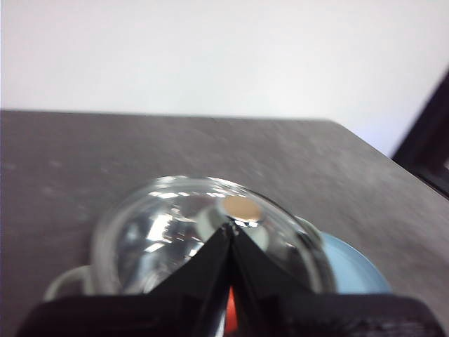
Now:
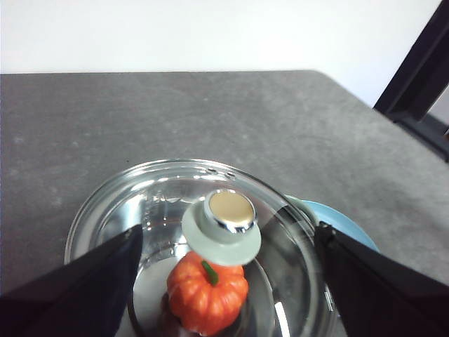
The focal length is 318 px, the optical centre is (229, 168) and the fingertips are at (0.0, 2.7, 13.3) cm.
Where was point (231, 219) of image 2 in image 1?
[241, 217]
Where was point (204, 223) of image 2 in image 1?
[217, 221]
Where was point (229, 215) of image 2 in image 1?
[239, 214]
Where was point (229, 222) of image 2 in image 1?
[240, 219]
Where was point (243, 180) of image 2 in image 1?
[254, 197]
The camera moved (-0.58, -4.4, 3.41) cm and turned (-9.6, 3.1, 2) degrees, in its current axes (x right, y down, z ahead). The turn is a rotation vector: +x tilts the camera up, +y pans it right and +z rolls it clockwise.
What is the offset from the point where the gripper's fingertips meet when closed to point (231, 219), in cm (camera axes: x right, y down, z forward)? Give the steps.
In image 1: (241, 217)
Lens distortion: small
Corrected for the turn = (241, 217) rotated by (9.6, -3.1, -2) degrees = (224, 163)
Shift in y = 163 - 219 = -56 px
Pixels from centre = 163 - 168 = -5 px
Depth = (focal length · move down - pixels from centre · move ahead) / shift = (318 · (-4.4) - (-5) · 3.41) / (-56) = (-1399.2 - (-17.05)) / (-56) = -1382.15 / (-56) = 24.7 cm
Right of the camera = (x - centre x) · depth / focal length = (231 - 229) · 24.7 / 318 = 0.2 cm
Down from the camera = (y - centre y) · depth / focal length = (219 - 168) · 24.7 / 318 = 4.0 cm
From the fingertips = (right, down, depth) - fingertips = (0.2, 4.0, 24.7) - (0.0, 2.7, 13.3) = (0.2, 1.3, 11.4) cm
Between the fingers? no
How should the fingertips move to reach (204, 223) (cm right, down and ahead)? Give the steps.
In image 1: (217, 221)
Lens distortion: small
Corrected for the turn = (217, 221) rotated by (9.6, -3.1, -2) degrees = (201, 168)
Shift in y = 168 - 223 = -55 px
Pixels from centre = 168 - 168 = 0 px
Depth = (focal length · move down - pixels from centre · move ahead) / shift = (318 · (-4.4) - 0 · 3.41) / (-55) = (-1399.2 - 0) / (-55) = -1399.2 / (-55) = 25.4 cm
Right of the camera = (x - centre x) · depth / focal length = (204 - 229) · 25.4 / 318 = -2.0 cm
Down from the camera = (y - centre y) · depth / focal length = (223 - 168) · 25.4 / 318 = 4.4 cm
From the fingertips = (right, down, depth) - fingertips = (-2.0, 4.4, 25.4) - (0.0, 2.7, 13.3) = (-2.0, 1.7, 12.1) cm
Between the fingers? no
